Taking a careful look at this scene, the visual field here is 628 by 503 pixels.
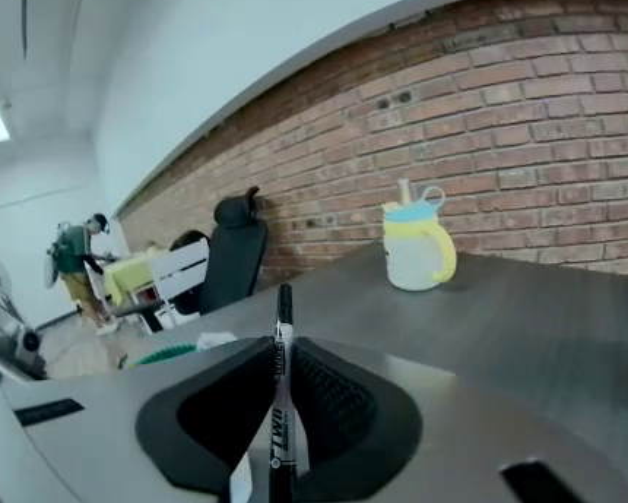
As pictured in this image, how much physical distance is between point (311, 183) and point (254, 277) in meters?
0.435

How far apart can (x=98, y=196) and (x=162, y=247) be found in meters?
2.119

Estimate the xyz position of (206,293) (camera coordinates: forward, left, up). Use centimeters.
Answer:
(102.7, 53.5, -21.9)

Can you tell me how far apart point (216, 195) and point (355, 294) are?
1078 mm

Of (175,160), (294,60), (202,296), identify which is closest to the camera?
(294,60)

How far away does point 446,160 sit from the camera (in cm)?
59.3

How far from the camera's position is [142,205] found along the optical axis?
6.561 feet

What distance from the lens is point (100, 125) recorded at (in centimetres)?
183.0

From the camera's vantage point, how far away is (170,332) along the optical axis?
460mm

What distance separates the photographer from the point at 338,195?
82.4cm

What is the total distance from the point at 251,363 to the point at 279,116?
3.143ft

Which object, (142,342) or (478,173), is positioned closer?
(142,342)

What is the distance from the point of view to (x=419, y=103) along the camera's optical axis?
1.847 feet

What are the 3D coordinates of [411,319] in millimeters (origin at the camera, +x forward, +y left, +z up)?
(362, -166, -117)

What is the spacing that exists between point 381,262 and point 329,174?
1.312 ft

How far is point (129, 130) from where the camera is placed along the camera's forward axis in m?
1.368

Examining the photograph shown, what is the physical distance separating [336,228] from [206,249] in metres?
0.805

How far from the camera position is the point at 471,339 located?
27.9 centimetres

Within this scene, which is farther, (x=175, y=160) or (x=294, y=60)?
(x=175, y=160)

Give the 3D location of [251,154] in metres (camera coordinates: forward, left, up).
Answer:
(0.965, 0.294, 0.467)

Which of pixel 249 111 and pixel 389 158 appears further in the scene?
pixel 249 111

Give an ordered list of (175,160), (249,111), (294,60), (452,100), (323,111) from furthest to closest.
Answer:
(175,160), (249,111), (323,111), (294,60), (452,100)

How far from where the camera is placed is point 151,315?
906 mm
